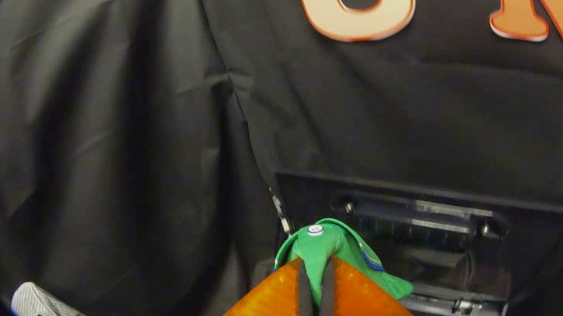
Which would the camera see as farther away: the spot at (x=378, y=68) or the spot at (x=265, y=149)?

the spot at (x=265, y=149)

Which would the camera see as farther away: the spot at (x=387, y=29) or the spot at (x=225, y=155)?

the spot at (x=225, y=155)

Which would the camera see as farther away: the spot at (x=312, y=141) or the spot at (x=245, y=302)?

the spot at (x=312, y=141)

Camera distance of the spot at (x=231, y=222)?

approximately 79.2 cm

